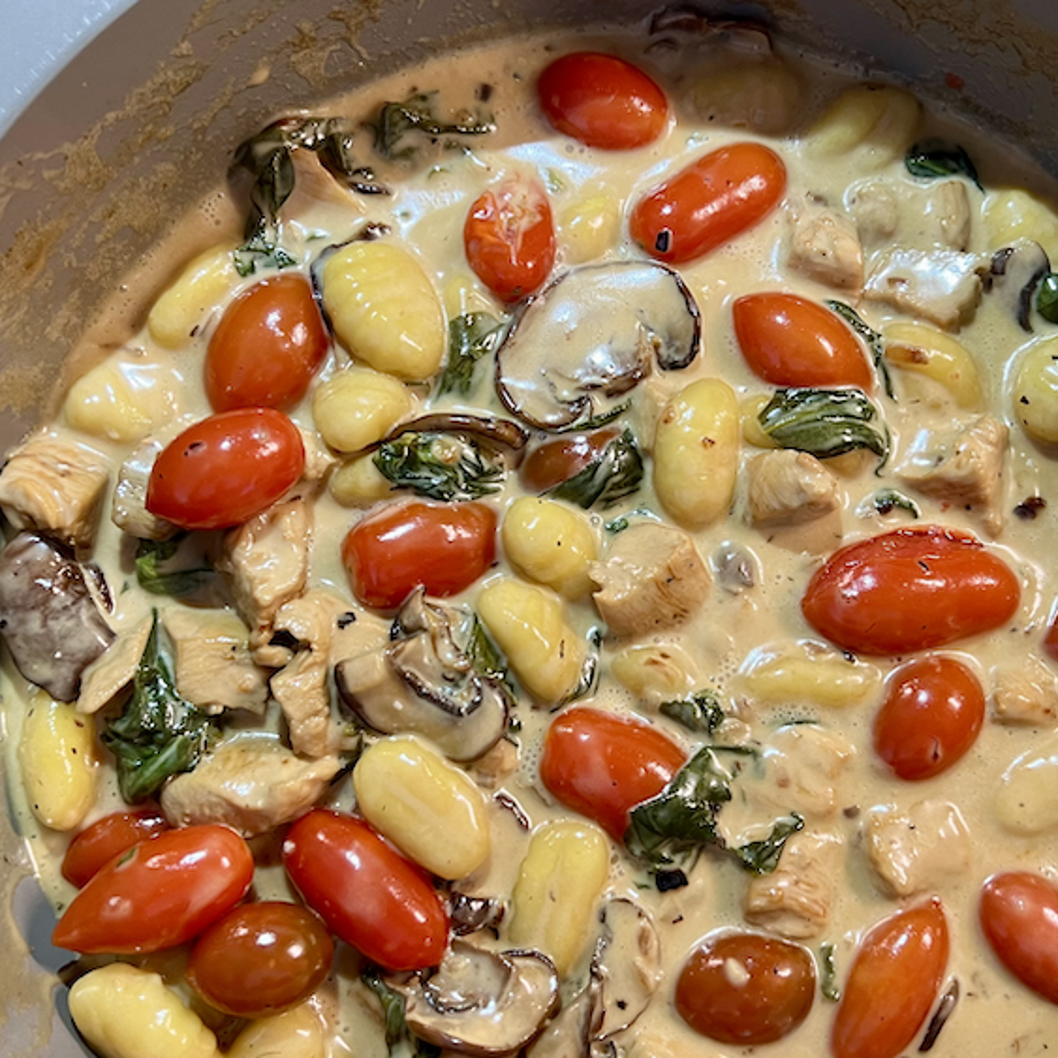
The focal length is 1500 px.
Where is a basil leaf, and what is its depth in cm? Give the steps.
Location: (155, 726)
Edge pixels: (147, 799), (160, 622)
Size in pixels = sqrt((160 - 147)^2 + (799 - 622)^2) = 177 px
Actual size ≈ 2.9 cm
Depth = focal length * actual size / size in pixels = 1500 * 2.9 / 177 = 24.6 cm
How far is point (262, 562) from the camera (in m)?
0.241
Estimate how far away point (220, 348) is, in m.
0.249
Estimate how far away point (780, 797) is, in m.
0.240
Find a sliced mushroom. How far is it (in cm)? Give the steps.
Location: (594, 341)
Edge pixels: (498, 395), (688, 288)
Size in pixels = sqrt((688 - 498)^2 + (395 - 288)^2) = 218 px
Actual size ≈ 3.7 cm
Depth = focal length * actual size / size in pixels = 1500 * 3.7 / 218 = 25.5 cm
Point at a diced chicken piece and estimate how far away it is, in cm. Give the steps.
Location: (248, 786)
Edge pixels: (162, 801), (337, 771)
Size in pixels = sqrt((337 - 162)^2 + (801 - 771)^2) = 178 px
Actual size ≈ 2.8 cm
Depth = focal length * actual size / size in pixels = 1500 * 2.8 / 178 = 23.6 cm
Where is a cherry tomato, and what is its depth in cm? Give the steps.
Location: (910, 592)
Edge pixels: (803, 604), (1015, 579)
Size in pixels = sqrt((1015 - 803)^2 + (604 - 579)^2) = 213 px
Actual size ≈ 3.4 cm
Depth = focal length * actual size / size in pixels = 1500 * 3.4 / 213 = 23.9 cm
